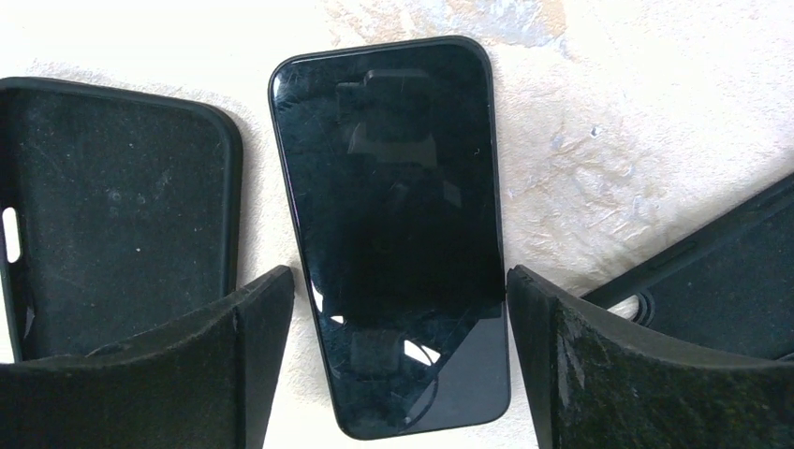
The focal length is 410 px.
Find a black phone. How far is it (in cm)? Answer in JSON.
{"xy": [394, 234], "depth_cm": 14.3}
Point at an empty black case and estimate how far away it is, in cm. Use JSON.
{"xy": [111, 216], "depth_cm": 14.0}
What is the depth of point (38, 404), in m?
0.049
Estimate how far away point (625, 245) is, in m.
0.155
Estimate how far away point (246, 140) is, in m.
0.137
